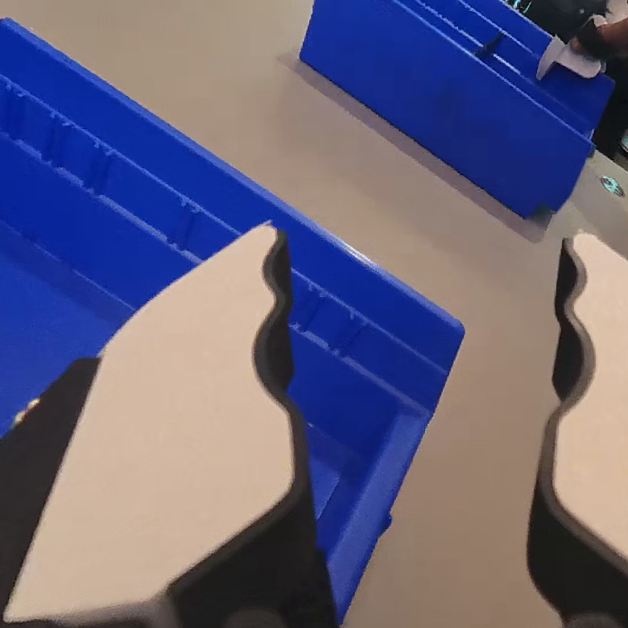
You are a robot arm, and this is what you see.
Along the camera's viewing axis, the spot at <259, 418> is 8.5 cm out.
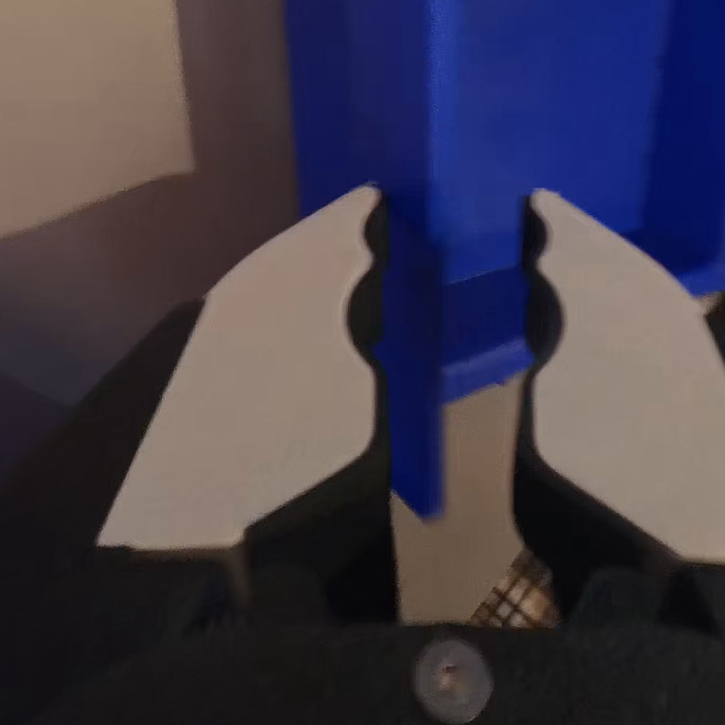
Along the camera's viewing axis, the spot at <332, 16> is 14.6 cm out.
